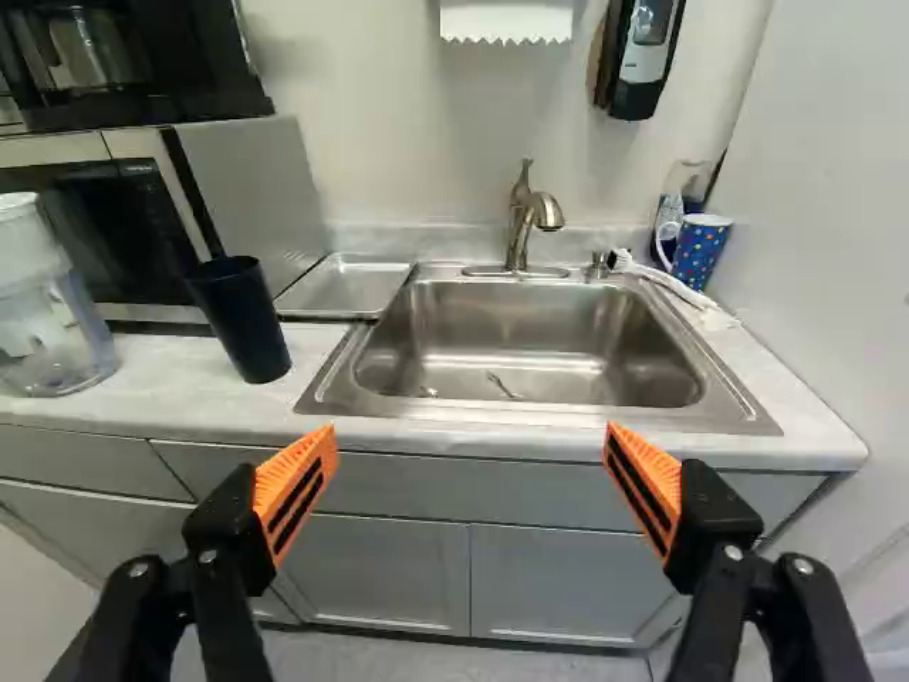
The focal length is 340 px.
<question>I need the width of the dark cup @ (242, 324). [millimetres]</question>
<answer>82</answer>
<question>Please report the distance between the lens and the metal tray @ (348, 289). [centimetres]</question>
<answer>69.2</answer>
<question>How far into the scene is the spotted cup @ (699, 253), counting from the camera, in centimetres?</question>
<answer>64.0</answer>
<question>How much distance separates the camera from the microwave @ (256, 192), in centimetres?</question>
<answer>54.1</answer>
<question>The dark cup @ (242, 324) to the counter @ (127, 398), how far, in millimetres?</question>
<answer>217</answer>
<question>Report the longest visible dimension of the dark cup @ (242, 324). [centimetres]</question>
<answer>17.5</answer>
